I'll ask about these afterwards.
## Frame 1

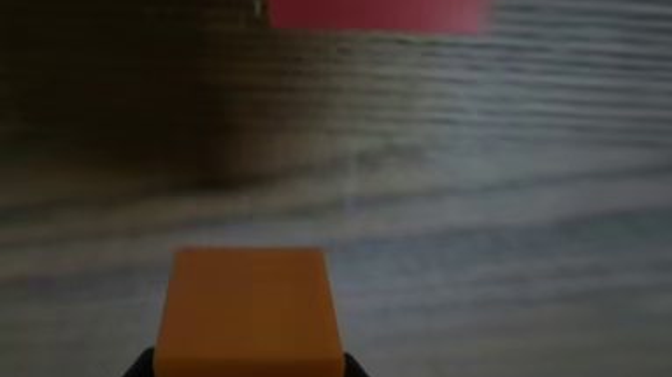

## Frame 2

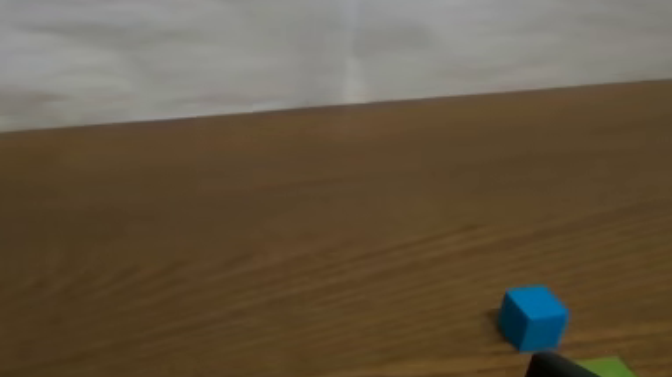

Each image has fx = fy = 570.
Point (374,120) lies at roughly 658 mm from the camera.
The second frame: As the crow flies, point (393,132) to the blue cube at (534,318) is 315 mm.
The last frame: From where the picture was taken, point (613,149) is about 631 mm away.
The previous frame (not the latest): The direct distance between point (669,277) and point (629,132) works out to 48 mm.
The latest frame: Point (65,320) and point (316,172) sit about 267 mm from each other.
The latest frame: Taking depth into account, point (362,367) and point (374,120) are 369 mm apart.
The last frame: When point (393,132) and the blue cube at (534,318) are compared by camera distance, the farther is point (393,132).
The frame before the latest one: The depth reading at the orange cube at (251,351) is 78 mm.
